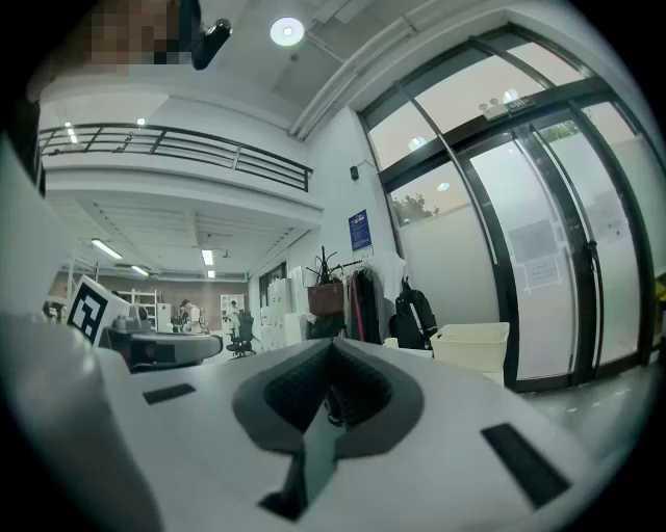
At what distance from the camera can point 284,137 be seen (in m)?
2.742

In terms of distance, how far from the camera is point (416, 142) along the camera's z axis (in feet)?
5.191

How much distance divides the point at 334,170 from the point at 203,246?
2.975 metres

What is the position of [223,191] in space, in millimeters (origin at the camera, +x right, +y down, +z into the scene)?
(-1318, -876, 1585)

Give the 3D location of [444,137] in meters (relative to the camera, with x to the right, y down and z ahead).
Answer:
(1.253, -1.403, 1.231)

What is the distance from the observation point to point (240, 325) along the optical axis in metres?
3.709

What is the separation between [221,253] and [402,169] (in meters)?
3.647

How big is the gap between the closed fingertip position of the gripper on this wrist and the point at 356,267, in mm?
1583

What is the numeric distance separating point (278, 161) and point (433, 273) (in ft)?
9.886

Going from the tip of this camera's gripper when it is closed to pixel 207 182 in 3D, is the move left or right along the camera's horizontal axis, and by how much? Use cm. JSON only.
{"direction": "left", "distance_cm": 147.9}

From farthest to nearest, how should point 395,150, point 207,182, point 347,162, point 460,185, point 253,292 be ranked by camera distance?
point 253,292 → point 347,162 → point 395,150 → point 207,182 → point 460,185

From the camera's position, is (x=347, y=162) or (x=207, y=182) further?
(x=347, y=162)

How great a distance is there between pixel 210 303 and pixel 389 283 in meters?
5.618

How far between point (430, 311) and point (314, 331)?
999 millimetres

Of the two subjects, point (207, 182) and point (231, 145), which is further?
point (231, 145)

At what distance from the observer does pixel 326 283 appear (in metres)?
1.574

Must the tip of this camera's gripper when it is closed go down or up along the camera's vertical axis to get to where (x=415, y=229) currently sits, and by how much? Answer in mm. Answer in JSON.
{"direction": "up", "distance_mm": 457}

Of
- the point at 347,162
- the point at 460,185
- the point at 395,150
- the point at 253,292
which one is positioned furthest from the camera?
the point at 253,292

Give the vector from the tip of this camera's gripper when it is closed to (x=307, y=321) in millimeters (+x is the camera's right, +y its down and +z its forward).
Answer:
(-259, 579, 1535)

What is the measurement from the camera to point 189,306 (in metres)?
2.892

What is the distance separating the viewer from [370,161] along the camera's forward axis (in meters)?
1.955

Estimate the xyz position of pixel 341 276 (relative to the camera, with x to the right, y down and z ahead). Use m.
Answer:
(0.106, 0.141, 1.669)

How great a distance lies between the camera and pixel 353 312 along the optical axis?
1385 mm

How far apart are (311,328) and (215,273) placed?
5127 millimetres

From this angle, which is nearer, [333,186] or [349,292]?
[349,292]

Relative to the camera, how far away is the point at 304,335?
188.4cm

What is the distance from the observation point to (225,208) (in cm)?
166.8
